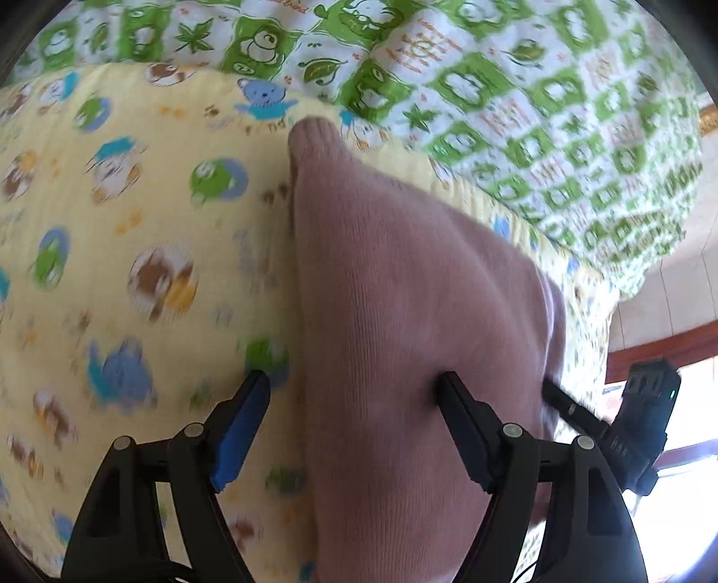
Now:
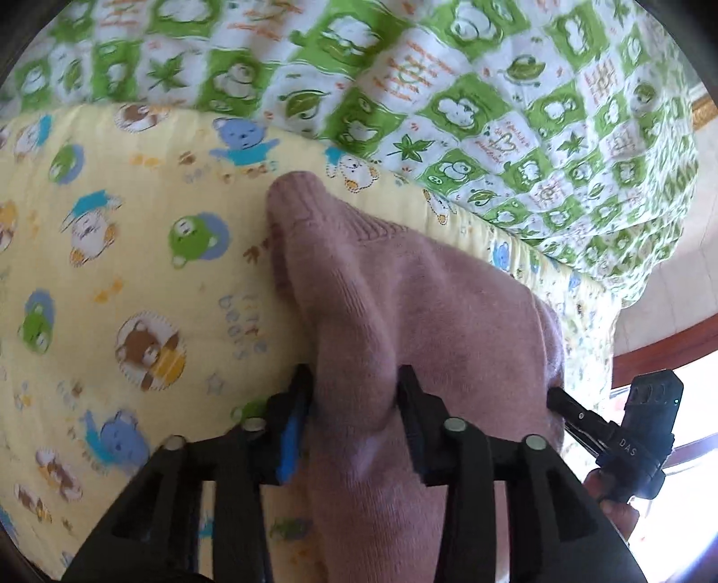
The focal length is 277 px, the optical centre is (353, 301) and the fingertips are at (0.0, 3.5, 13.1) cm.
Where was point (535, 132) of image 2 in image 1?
[537, 111]
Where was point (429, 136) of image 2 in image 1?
[436, 107]
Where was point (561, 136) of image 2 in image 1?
[561, 116]
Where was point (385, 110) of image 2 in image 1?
[396, 80]
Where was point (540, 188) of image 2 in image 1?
[542, 166]
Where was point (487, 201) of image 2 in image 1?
[489, 174]
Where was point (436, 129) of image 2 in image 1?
[443, 101]
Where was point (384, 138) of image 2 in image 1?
[394, 107]
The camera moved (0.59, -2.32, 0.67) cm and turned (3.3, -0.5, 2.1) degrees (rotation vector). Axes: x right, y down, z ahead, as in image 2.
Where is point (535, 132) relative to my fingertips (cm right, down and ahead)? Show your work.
Same point in image 1: (537, 111)
Lens distortion: too large to triangulate
Depth ≈ 15.9 cm
Right of the camera ≈ 14.9 cm
Down from the camera ≈ -13.8 cm
Offset = (right, down, depth) − fingertips = (14.9, -13.8, 15.9) − (0.0, 3.5, 13.1) = (14.9, -17.3, 2.8) cm
Would the fingertips close on that exact spot? no
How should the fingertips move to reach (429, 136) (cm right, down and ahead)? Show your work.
Same point in image 1: (436, 107)
Lens distortion: too large to triangulate
Depth ≈ 17.4 cm
Right of the camera ≈ 5.6 cm
Down from the camera ≈ -12.2 cm
Offset = (right, down, depth) − fingertips = (5.6, -12.2, 17.4) − (0.0, 3.5, 13.1) = (5.6, -15.7, 4.3) cm
Would the fingertips close on that exact spot? no
